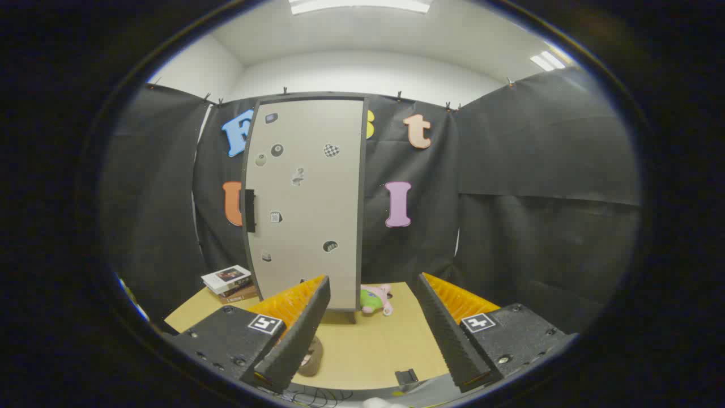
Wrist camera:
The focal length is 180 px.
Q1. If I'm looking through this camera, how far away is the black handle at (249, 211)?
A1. about 20.7 in

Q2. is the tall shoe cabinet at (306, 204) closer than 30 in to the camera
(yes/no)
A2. yes

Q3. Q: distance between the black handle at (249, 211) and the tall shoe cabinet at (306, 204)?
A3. about 8.3 in

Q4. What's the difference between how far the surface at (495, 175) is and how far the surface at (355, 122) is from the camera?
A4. about 11.8 in

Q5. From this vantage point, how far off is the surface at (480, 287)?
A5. about 34.4 in

